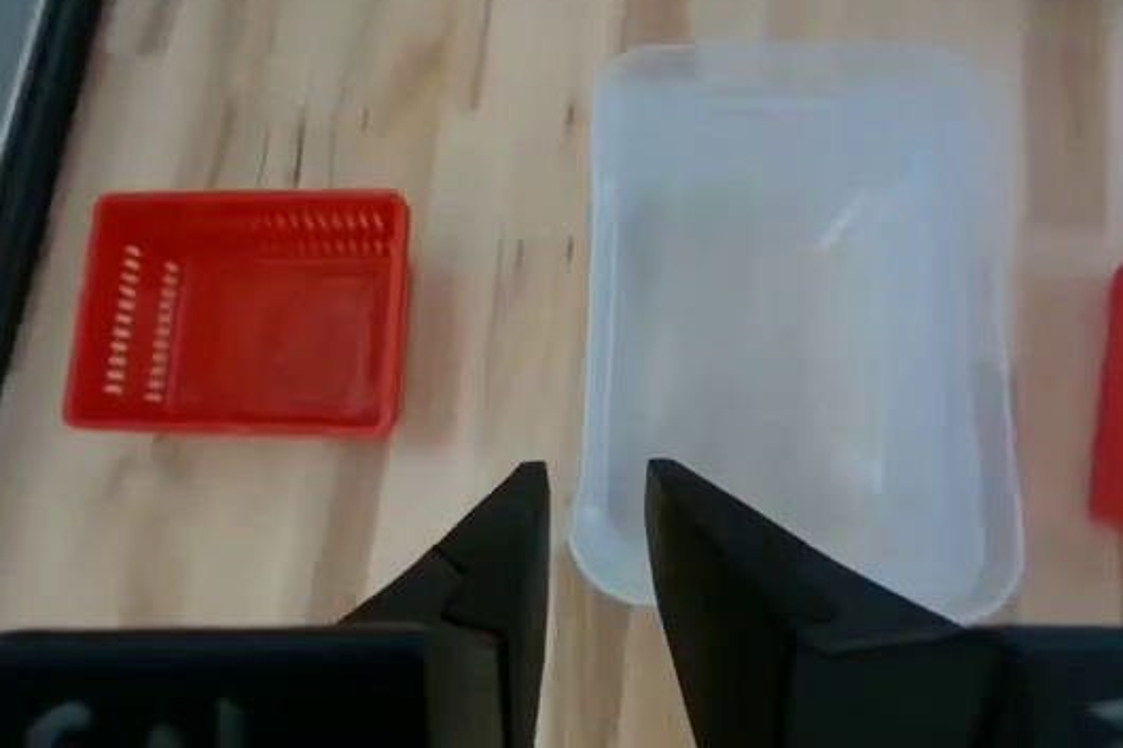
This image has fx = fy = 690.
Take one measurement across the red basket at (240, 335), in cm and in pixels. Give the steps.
True span ≈ 15.3 cm
Opposite edges: (81, 307), (405, 314)
Span in the image = √((405 - 81)² + (314 - 307)²) = 324 px
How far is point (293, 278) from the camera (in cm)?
37.2
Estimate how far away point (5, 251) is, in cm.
38.4
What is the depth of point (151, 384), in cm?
35.2
